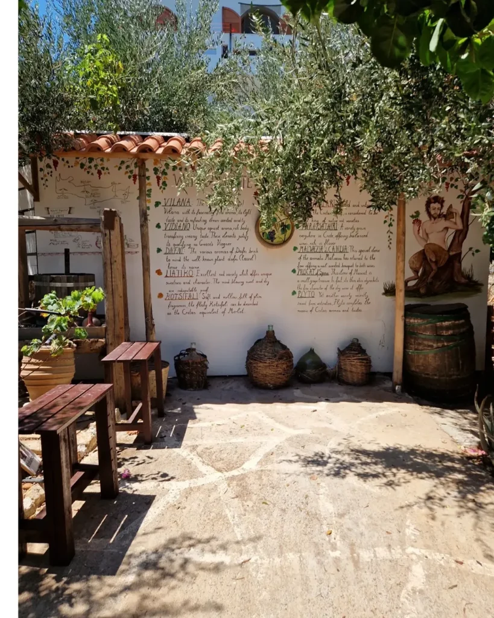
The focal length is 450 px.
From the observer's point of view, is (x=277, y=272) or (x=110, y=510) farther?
(x=277, y=272)

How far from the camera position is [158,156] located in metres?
5.33

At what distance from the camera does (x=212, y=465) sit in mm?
3895

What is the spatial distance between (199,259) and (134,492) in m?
3.57

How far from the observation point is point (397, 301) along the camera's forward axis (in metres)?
5.89

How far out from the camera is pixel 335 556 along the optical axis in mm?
2697

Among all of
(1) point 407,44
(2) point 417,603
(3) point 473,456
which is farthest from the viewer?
(3) point 473,456

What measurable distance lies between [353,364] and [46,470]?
14.5 feet

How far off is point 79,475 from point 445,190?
5.68 metres

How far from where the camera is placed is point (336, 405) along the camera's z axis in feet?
17.8

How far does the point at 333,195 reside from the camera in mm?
5922

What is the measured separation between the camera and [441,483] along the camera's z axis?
353cm

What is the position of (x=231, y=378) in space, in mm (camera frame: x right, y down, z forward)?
(-225, 991, 6488)

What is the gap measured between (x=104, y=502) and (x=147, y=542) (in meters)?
0.63

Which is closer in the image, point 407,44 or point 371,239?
point 407,44

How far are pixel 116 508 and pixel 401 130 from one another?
3.58 m

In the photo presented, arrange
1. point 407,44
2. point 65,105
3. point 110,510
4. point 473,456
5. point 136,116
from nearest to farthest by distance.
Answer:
point 407,44 < point 110,510 < point 473,456 < point 65,105 < point 136,116

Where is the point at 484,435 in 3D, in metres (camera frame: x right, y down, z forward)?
(2.03, 1.08, 3.86)

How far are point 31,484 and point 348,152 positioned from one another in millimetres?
3827

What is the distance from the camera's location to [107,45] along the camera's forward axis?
739 cm

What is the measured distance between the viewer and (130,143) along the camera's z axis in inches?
213

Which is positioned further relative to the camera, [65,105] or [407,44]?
[65,105]

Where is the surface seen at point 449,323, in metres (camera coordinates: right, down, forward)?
(2.45, 0.18, 5.49)
